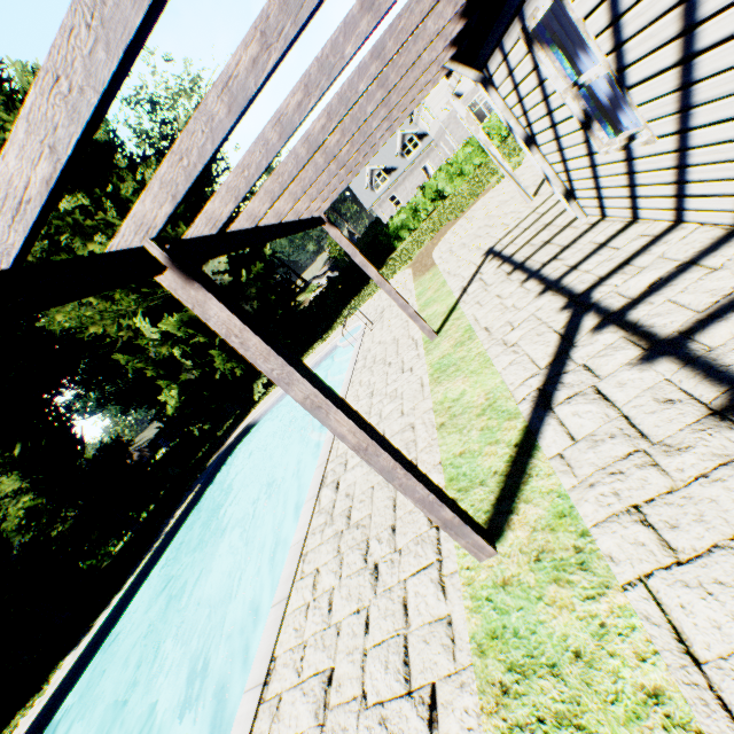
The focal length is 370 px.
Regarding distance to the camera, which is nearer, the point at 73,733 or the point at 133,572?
the point at 73,733

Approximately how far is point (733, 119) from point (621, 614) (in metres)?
3.27

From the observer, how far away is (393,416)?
5.83m

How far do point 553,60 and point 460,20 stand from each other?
109 centimetres

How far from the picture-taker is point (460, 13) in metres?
3.94

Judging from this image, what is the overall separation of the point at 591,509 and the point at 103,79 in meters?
3.13

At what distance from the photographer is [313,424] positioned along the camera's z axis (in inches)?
648

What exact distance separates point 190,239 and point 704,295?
3934 mm

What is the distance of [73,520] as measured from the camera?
1994 centimetres

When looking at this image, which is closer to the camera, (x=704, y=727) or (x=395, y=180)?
(x=704, y=727)

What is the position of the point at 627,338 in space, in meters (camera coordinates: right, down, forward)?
(2.31, -0.25, 3.25)

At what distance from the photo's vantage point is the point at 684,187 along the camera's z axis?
344cm

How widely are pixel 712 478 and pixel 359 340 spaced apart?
10.8 metres

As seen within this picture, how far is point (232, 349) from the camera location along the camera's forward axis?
71.5 feet

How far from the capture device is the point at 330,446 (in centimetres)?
694

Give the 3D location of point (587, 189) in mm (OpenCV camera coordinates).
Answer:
(3099, -2488, 5152)

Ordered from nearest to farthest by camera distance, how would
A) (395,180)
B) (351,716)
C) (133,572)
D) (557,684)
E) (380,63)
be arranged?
(557,684)
(351,716)
(380,63)
(133,572)
(395,180)

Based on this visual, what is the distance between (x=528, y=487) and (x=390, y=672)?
168 cm

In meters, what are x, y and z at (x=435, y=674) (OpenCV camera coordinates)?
(0.44, 2.00, 2.38)

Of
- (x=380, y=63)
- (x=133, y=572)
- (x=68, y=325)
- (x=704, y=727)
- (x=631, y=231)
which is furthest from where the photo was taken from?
(x=68, y=325)

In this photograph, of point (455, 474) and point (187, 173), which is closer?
point (187, 173)

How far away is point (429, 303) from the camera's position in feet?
30.5

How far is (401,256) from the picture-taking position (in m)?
21.4
